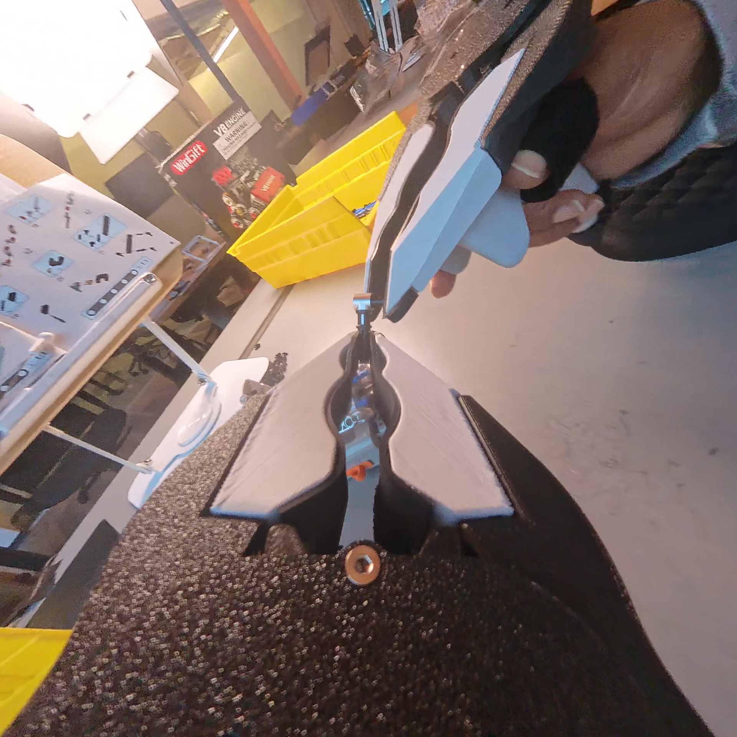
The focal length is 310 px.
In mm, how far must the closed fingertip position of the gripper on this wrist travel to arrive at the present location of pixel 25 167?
448

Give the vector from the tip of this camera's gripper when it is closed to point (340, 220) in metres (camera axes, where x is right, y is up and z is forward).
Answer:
(-0.035, 0.171, 0.235)

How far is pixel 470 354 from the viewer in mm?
243

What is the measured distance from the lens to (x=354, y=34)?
4.070m

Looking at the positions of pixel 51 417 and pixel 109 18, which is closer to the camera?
pixel 51 417

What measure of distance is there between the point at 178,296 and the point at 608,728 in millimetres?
1962

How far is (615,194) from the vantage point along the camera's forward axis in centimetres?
23.4

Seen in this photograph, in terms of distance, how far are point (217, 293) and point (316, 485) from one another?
228.0 centimetres

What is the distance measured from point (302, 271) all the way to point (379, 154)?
8.79 inches

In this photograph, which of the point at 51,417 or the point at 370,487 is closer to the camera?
the point at 370,487

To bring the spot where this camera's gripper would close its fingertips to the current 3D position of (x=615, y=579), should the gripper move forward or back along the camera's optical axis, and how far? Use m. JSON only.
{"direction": "back", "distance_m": 0.099}

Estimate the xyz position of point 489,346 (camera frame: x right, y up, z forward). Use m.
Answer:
(0.094, 0.017, 0.238)

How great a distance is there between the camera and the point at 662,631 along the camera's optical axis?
115 mm

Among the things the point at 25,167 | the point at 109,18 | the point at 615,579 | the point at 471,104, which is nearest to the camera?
the point at 615,579

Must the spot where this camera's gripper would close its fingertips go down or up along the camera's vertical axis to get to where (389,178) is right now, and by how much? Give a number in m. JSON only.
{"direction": "up", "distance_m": 0.088}

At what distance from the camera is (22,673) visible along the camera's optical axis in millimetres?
208

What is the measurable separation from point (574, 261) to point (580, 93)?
0.154m

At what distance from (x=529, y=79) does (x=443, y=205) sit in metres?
0.044

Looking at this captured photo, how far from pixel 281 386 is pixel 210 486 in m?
0.038

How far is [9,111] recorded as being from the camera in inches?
16.56

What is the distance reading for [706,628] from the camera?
0.110m

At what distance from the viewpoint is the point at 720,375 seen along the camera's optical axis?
0.492 ft

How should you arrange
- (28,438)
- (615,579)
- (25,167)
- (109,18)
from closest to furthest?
(615,579)
(28,438)
(25,167)
(109,18)

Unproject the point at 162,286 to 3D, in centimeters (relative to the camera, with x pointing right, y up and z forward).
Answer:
(-24.3, 9.7, 36.5)

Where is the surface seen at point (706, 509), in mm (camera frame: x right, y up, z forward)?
(138, -58, 127)

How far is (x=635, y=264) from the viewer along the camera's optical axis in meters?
0.211

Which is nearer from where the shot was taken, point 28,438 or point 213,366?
point 28,438
